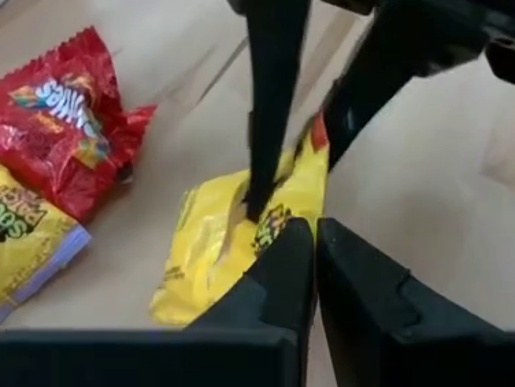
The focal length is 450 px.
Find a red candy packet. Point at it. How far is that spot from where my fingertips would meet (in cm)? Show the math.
Where the fingertips would meet: pixel (314, 237), depth ≈ 11.0 cm
Red candy packet: pixel (45, 118), depth ≈ 18.0 cm
Ahead = object depth − fingertip depth = 18.0 − 11.0 = 7.0 cm
Right of the fingertips ≈ -10.3 cm
Down from the fingertips ≈ -3.6 cm
Distance = √(ahead² + right² + down²) = √(7.0² + (-10.3)² + (-3.6)²) = 13.0 cm
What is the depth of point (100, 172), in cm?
16.6
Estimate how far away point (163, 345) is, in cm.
3.5
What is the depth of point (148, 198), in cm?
18.3
